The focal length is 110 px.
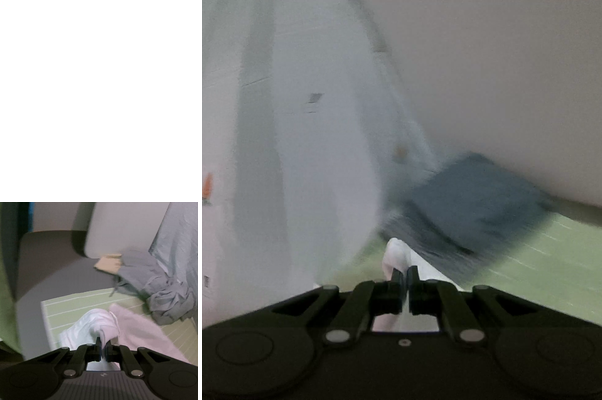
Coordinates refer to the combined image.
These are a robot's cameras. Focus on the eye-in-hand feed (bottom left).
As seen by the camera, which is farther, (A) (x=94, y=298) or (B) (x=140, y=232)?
(B) (x=140, y=232)

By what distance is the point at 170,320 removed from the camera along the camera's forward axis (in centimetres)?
37.8

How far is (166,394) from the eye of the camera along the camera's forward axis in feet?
0.107

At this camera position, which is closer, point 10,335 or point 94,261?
point 10,335

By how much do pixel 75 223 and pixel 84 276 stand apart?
254 mm

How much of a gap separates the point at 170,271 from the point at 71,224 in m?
0.574

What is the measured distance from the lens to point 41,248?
0.438 meters

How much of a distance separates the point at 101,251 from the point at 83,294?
24.3cm

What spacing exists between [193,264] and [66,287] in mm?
612

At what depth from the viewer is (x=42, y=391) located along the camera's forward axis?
3.7 centimetres

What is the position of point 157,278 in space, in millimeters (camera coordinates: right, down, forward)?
(244, -99, 431)

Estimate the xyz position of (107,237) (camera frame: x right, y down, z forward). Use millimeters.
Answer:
(34, -276, 441)

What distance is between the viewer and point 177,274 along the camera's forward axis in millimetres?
513

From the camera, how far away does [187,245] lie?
0.405 m

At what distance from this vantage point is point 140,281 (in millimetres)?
414

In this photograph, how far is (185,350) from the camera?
1.110 ft

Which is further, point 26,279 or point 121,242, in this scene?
point 121,242

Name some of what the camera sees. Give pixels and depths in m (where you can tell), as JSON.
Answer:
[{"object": "pale pink-white garment", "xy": [138, 331]}, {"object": "folded beige cloth", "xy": [107, 263], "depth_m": 0.477}, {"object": "green checked mat", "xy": [75, 305], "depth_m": 0.334}]
